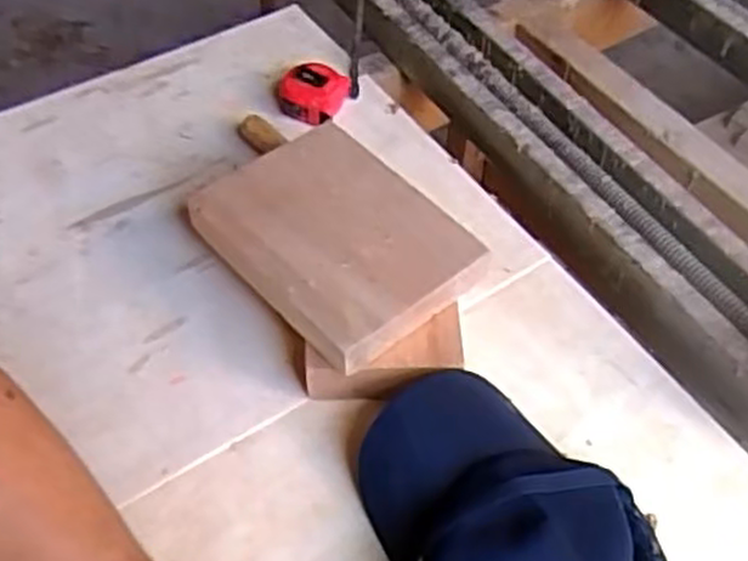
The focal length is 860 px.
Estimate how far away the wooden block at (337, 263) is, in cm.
68.9
